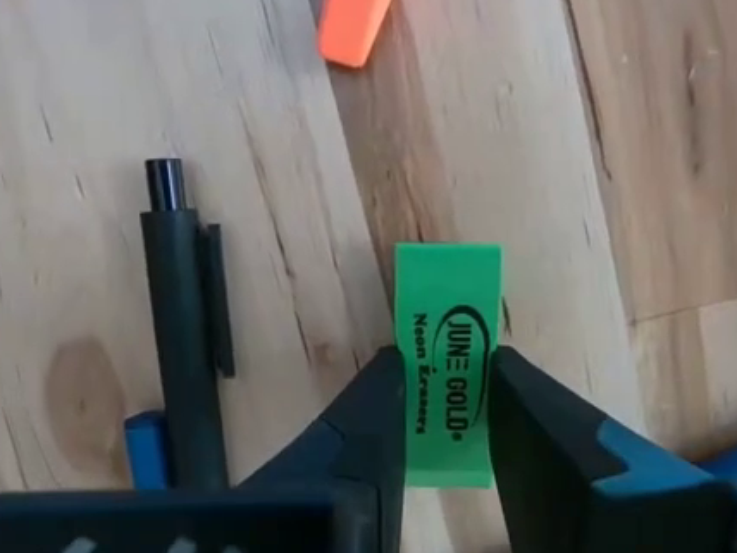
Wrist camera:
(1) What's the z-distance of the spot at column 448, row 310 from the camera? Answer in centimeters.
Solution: 9.2 cm
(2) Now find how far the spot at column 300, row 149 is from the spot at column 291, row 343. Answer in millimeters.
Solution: 32 mm
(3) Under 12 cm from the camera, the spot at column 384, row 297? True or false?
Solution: true
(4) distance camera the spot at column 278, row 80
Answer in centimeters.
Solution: 8.7 cm
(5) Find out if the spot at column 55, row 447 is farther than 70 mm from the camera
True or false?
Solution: true
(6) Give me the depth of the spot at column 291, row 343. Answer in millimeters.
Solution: 95 mm
